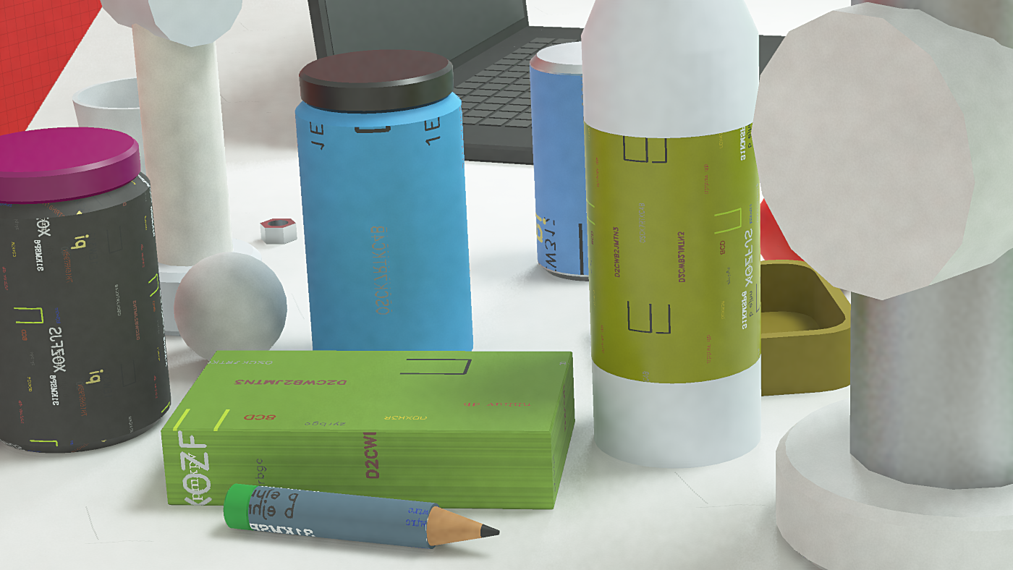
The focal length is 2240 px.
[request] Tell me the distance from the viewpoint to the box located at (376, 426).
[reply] Approx. 949 millimeters
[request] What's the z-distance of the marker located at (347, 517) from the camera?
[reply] Approx. 915 millimeters
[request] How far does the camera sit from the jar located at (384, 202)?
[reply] Approx. 1059 millimeters
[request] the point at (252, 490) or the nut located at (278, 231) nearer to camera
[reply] The point at (252, 490)
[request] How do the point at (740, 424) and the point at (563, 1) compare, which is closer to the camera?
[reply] The point at (740, 424)
